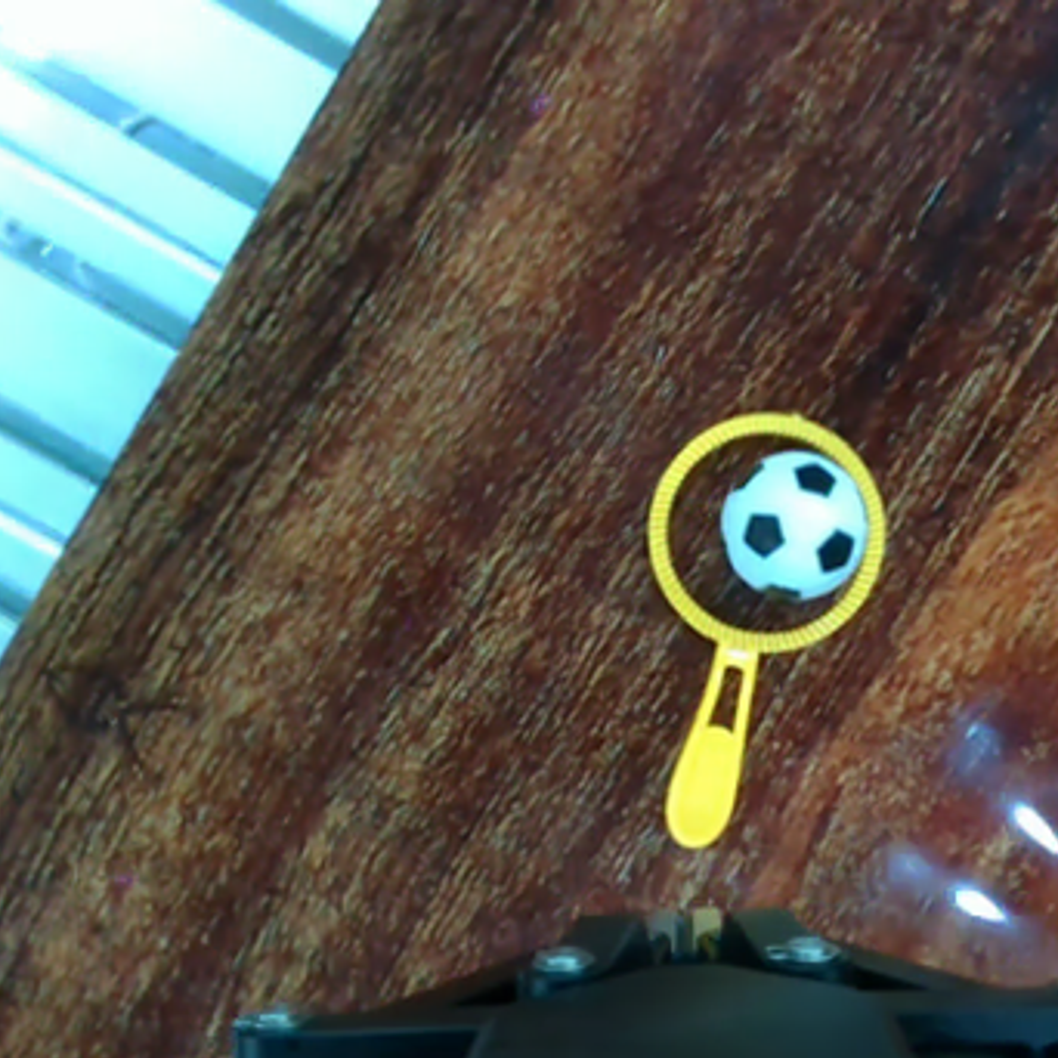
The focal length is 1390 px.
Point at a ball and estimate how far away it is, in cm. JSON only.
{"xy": [796, 515], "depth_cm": 32.3}
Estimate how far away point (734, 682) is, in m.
0.360
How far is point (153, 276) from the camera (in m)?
0.354
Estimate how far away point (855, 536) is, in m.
0.328
